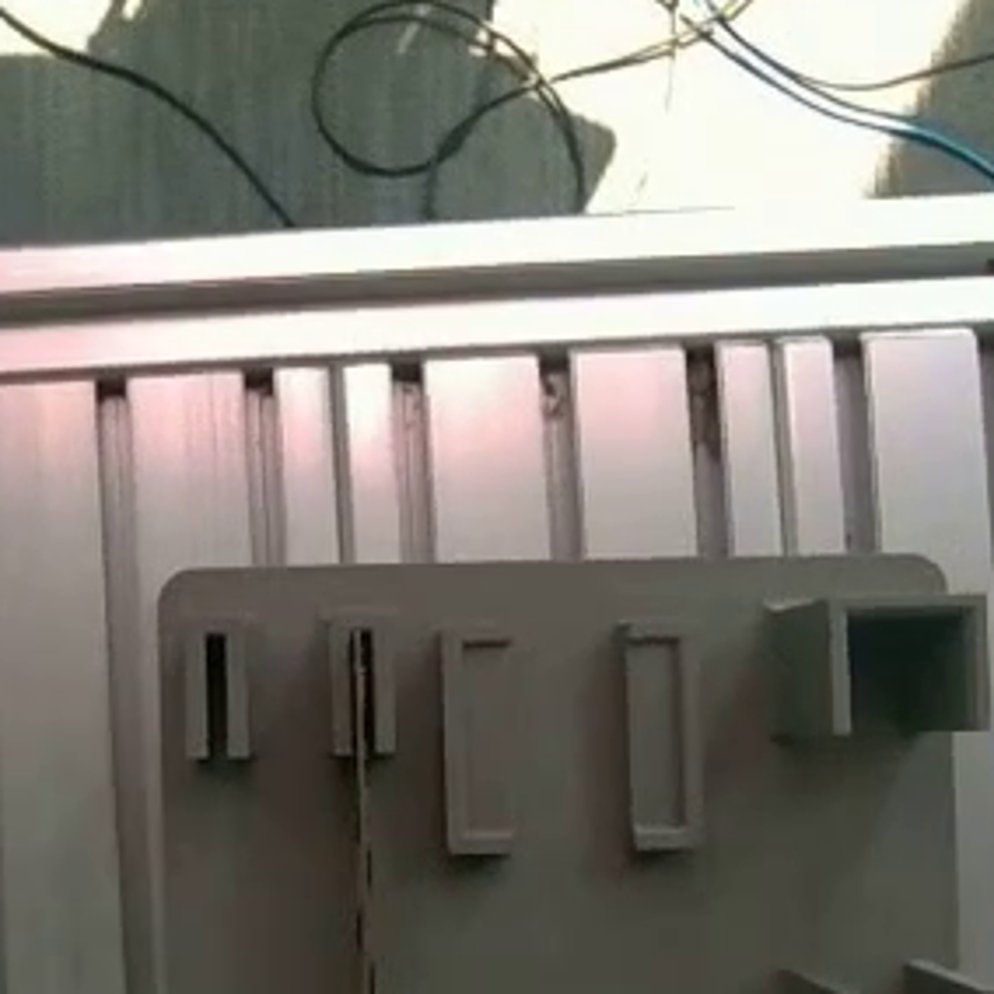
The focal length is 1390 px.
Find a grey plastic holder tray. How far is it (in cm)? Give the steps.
Location: (659, 782)
Edges: (162, 959), (953, 944)
Size in pixels = sqrt((953 - 162)^2 + (959 - 944)^2) = 791 px
Physical size ≈ 20.6 cm
Distance from the camera = focal length * physical size / size in pixels = 1390 * 20.6 / 791 = 36.2 cm
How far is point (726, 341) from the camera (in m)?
0.373
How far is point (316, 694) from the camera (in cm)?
36.1
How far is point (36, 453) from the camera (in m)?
0.373
